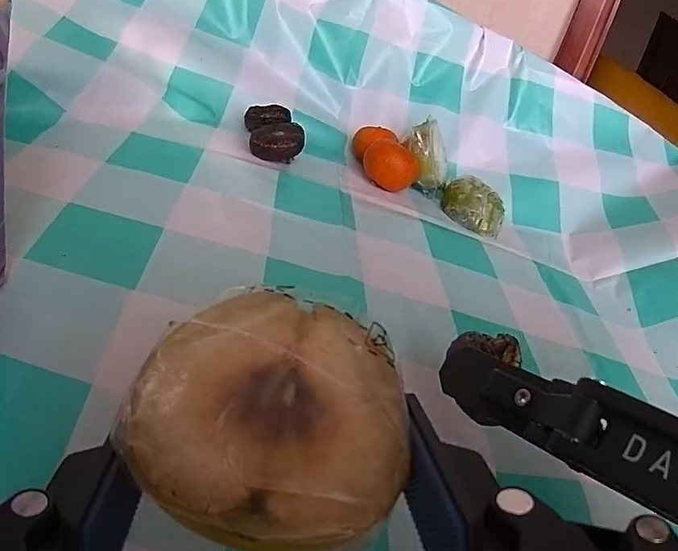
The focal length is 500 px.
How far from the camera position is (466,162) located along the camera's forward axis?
0.479m

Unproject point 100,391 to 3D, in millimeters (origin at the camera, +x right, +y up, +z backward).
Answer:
(-85, -42, -161)

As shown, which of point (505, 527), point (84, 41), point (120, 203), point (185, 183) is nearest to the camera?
point (505, 527)

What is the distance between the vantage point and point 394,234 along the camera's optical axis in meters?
0.349

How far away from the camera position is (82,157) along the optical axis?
283mm

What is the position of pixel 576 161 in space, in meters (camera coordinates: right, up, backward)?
(0.264, 0.123, -0.492)

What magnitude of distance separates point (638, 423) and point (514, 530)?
0.046 m

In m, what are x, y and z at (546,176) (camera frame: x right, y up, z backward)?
(0.219, 0.103, -0.482)

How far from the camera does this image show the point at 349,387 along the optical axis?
10.8cm

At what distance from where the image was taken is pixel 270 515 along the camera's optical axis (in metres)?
0.086

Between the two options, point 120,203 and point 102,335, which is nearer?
point 102,335

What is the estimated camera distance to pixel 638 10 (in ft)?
11.425

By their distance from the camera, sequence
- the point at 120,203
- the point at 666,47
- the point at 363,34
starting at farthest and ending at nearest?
the point at 666,47, the point at 363,34, the point at 120,203

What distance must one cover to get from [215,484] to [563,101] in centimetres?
54.6

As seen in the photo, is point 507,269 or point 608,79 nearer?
point 507,269

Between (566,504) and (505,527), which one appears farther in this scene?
(566,504)

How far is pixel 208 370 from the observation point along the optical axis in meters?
0.100

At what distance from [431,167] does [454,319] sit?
0.173 metres

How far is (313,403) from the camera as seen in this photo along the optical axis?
102mm

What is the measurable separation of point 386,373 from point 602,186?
1.569 feet

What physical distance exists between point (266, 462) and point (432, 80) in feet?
1.543

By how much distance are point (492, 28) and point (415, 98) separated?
45.3 centimetres

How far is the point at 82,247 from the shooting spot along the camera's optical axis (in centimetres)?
21.8
